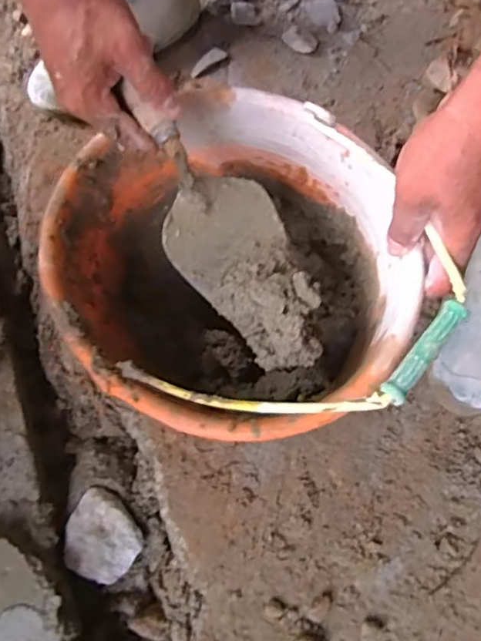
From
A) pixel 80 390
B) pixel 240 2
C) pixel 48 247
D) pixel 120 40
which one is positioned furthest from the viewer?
pixel 240 2

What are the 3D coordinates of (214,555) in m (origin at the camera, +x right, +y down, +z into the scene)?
(-0.027, 0.243, 0.574)

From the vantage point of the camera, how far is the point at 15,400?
2.022 ft

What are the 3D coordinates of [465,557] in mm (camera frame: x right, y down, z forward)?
(235, 247, 582)

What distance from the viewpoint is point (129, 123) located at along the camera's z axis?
0.410 meters

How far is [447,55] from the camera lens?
75.0cm

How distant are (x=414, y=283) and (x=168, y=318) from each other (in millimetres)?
260

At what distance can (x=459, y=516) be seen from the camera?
598mm

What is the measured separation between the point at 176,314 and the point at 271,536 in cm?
25.4

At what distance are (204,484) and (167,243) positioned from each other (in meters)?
0.276

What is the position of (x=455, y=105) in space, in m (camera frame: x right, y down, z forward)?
(0.132, -0.132, 0.344)

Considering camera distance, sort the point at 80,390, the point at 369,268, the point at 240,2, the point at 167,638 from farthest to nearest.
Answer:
the point at 240,2 → the point at 80,390 → the point at 167,638 → the point at 369,268

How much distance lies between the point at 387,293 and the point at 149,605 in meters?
0.401

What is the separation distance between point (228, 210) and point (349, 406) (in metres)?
0.195

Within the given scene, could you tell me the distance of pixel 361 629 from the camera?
21.93 inches

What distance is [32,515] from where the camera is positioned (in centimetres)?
57.3

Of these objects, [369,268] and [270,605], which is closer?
[369,268]

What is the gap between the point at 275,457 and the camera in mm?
602

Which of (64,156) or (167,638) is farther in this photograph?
(64,156)

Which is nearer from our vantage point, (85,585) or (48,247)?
(48,247)

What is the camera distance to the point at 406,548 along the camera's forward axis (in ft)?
1.921

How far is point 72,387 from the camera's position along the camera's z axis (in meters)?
0.643

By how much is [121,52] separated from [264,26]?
501 mm
